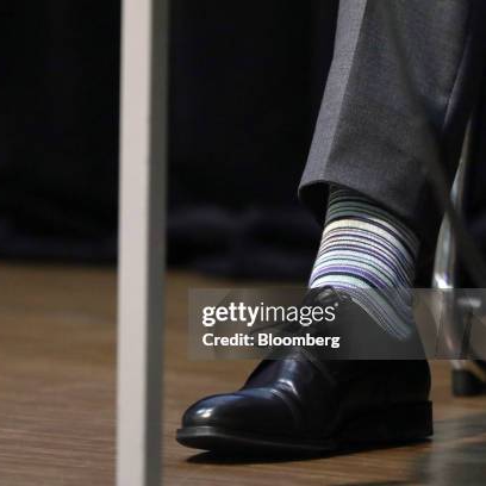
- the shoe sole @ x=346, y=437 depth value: 192.1 cm
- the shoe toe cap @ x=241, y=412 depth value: 182.9 cm
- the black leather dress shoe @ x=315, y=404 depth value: 187.9 cm
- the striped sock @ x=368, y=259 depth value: 193.7 cm
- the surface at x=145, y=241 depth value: 157.8 cm
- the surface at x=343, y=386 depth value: 191.1 cm
